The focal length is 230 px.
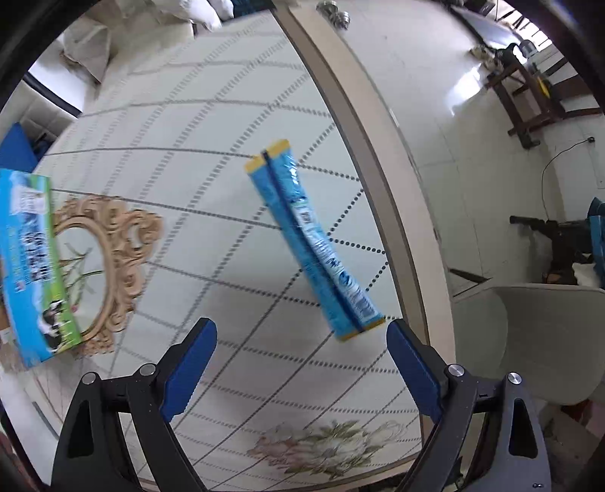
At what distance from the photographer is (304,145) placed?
19.0 cm

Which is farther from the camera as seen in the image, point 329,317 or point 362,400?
point 362,400

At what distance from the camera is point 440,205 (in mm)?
921

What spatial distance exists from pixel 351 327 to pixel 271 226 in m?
0.108

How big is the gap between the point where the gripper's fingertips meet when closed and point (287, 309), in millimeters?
73

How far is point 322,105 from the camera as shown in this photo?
18.6cm

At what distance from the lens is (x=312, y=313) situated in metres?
0.201

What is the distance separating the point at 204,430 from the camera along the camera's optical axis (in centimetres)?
21.2

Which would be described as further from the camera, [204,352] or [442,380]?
[204,352]

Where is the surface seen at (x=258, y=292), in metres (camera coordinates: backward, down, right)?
(-0.199, 0.031, -0.037)

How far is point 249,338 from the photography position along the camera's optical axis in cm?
20.2

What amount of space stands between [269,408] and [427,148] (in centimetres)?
115.4

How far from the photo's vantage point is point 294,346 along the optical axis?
7.99 inches

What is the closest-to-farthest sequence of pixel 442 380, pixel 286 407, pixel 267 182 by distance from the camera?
pixel 442 380 < pixel 267 182 < pixel 286 407

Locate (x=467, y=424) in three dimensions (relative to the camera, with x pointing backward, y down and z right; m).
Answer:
(-0.042, 0.050, 0.050)

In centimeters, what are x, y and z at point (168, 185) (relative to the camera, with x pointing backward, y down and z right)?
(-19.1, -6.9, -12.7)

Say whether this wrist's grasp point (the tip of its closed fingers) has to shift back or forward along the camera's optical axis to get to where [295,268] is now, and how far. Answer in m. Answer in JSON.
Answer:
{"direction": "forward", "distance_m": 0.068}

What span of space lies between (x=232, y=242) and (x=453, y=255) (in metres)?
1.090

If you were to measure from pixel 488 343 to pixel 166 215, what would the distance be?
1069 millimetres

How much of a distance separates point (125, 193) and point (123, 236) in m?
0.046

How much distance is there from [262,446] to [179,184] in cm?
31.0

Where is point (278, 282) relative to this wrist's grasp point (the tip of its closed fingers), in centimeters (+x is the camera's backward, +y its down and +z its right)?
(-6.9, -1.5, -2.0)

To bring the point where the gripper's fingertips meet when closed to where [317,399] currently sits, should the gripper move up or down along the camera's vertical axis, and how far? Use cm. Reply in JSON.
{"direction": "down", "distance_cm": 11.1}

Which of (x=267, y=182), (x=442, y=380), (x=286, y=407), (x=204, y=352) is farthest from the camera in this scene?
(x=286, y=407)

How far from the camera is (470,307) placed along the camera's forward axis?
642mm

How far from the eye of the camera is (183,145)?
187mm
